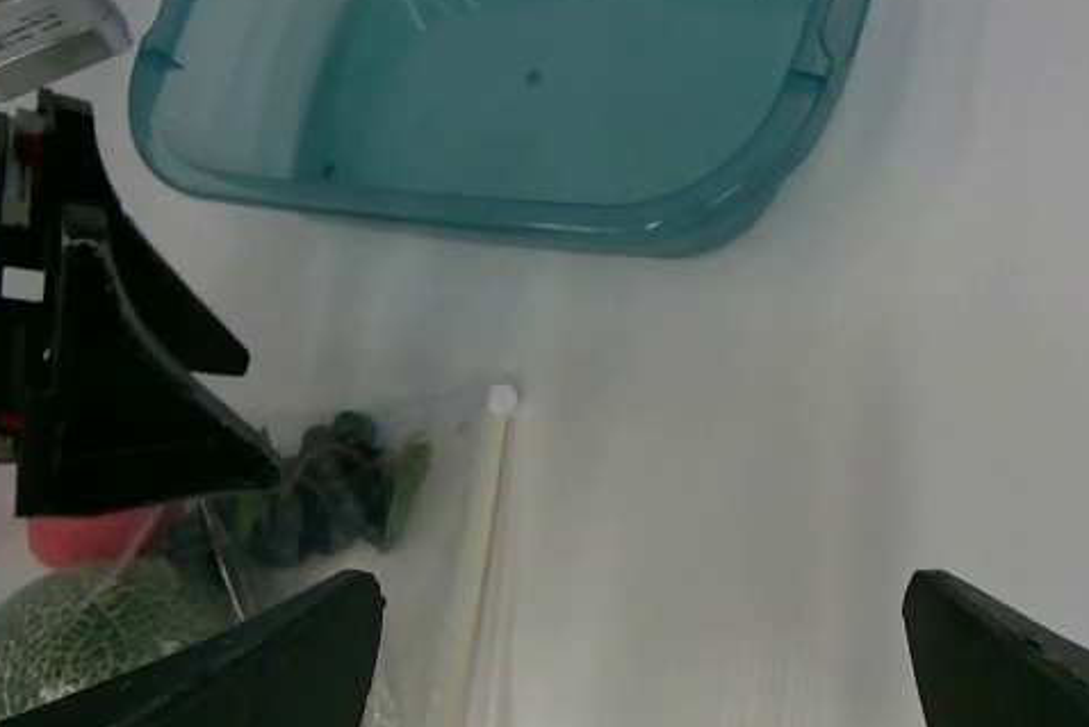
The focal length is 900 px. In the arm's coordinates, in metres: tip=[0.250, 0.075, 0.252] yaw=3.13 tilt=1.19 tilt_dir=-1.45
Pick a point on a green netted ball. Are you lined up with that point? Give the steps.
Green netted ball: at (87, 623)
Going straight down, the gripper lands at: (818, 676)
Error right in the picture: about -0.287 m
Error up in the picture: about 0.019 m
Picture right, in the arm's axes = (cos(yaw), sin(yaw)) = (cos(3.13), sin(3.13)) = (-1.000, 0.012)
Picture up, in the arm's axes = (-sin(yaw), cos(yaw)) = (-0.012, -1.000)
Move = error right * picture right + error up * picture up = -0.287 * (-1.000, 0.012) + 0.019 * (-0.012, -1.000) = (0.287, -0.022) m
New position = tip + move = (0.250, 0.075) + (0.287, -0.022) = (0.537, 0.053) m
Length of the move = sqrt(0.287^2 + (-0.022)^2) = 0.288 m
Lined up (within 0.02 m)? 0.288 >= 0.02, so no
